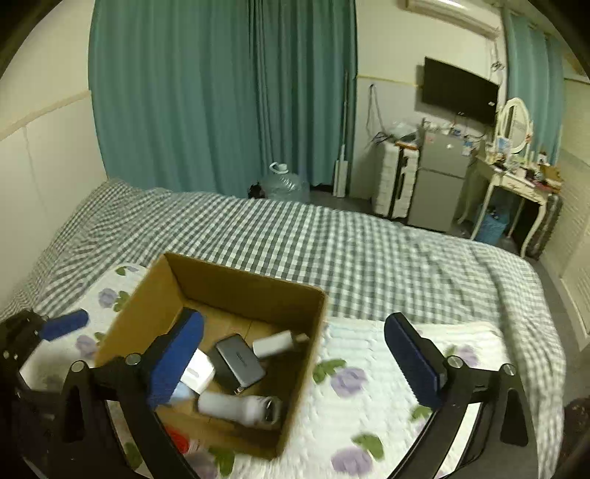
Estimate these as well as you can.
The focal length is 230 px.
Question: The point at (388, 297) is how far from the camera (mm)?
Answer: Approx. 338 millimetres

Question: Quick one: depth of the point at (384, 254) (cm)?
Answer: Approx. 39.8 centimetres

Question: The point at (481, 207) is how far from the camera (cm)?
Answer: Approx. 138.4 centimetres

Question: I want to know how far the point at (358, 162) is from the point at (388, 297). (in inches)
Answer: Approx. 74.1 inches

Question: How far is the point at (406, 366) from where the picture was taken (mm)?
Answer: Approx. 76 millimetres

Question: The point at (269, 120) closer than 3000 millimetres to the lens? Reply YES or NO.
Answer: YES

